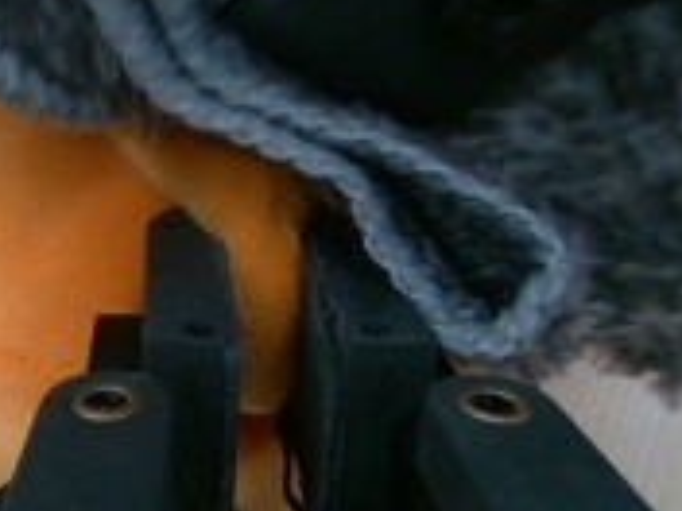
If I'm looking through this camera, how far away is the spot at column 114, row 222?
12 cm
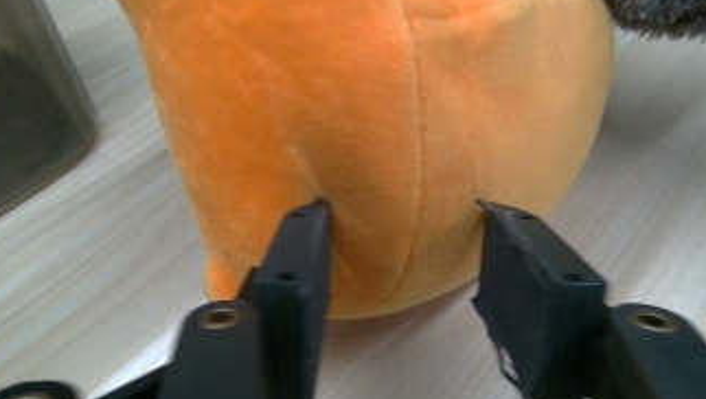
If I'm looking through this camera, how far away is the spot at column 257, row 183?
10 cm
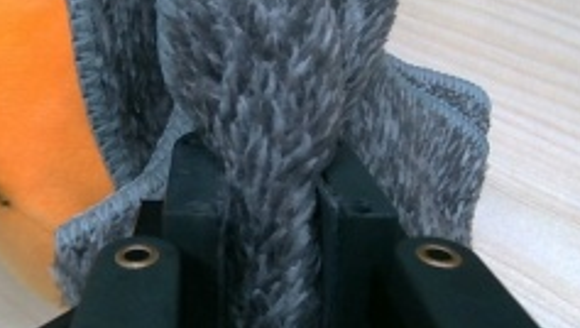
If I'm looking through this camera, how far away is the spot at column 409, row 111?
11 cm
